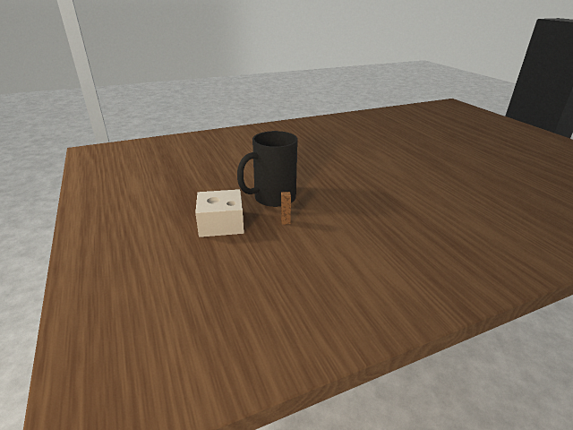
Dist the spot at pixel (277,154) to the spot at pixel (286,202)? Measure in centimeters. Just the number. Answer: 7.7
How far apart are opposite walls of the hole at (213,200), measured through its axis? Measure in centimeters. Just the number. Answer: 2.0
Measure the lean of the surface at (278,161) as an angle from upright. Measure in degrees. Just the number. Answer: 0
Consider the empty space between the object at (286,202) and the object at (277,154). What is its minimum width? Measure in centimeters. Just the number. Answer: 4.3
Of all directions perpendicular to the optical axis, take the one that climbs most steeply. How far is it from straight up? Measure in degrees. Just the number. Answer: 32
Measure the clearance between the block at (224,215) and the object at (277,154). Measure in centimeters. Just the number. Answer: 0.9
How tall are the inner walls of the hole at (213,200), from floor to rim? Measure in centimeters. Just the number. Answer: 0.6
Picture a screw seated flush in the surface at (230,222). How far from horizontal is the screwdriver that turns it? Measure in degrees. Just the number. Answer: 0
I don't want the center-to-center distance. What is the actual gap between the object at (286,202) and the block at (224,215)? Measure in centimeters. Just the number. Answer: 6.0
